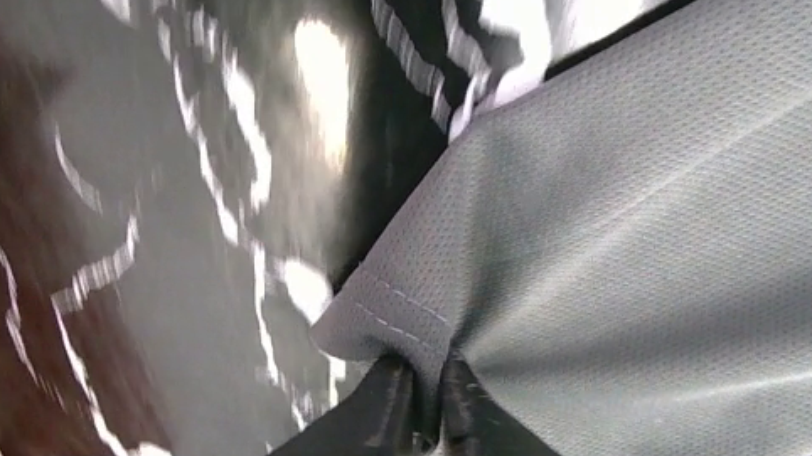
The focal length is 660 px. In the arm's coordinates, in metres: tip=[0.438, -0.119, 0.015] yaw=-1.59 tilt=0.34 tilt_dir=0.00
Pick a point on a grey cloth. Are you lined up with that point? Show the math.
Grey cloth: pixel (693, 256)
Spot straight below the gripper: (427, 360)
Error right in the image ≈ 0.055 m
Error up in the image ≈ 0.027 m
Image right, in the arm's axes = (cos(yaw), sin(yaw)) = (cos(-1.59), sin(-1.59)) = (-0.019, -1.000)
Image up, in the arm's axes = (-sin(yaw), cos(yaw)) = (1.000, -0.019)
Move = error right × image right + error up × image up = 0.055 × (-0.019, -1.000) + 0.027 × (1.000, -0.019) = (0.026, -0.056) m
New position = tip + move = (0.438, -0.119) + (0.026, -0.056) = (0.464, -0.175) m
Length of the move = √(0.026² + (-0.056)²) = 0.062 m
Lined up (within 0.02 m)? 0.062 ≥ 0.02, so no
